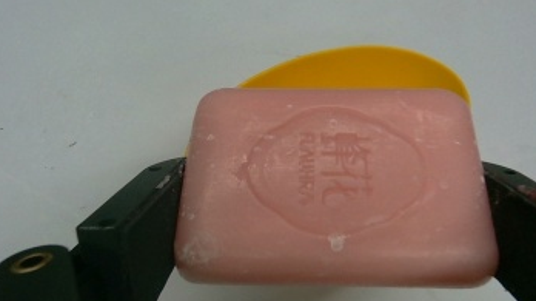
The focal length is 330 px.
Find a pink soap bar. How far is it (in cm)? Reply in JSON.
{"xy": [335, 196], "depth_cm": 7.8}
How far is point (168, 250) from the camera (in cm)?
7.7
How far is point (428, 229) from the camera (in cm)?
7.5
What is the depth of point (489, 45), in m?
0.239
